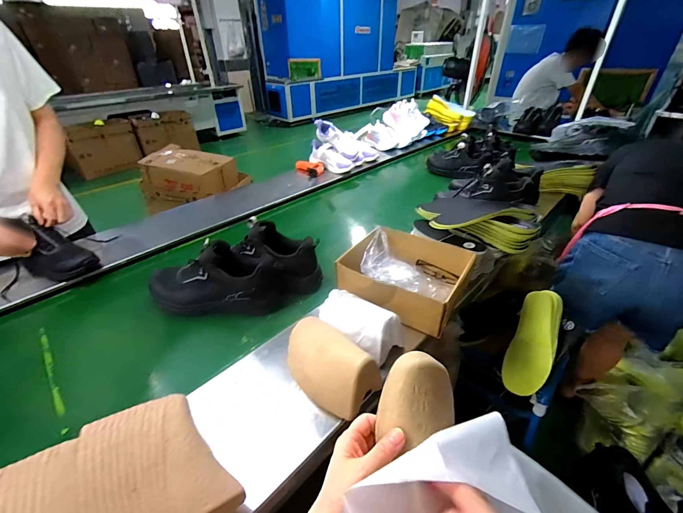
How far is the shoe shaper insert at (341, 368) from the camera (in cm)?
56.3
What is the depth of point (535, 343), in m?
0.83
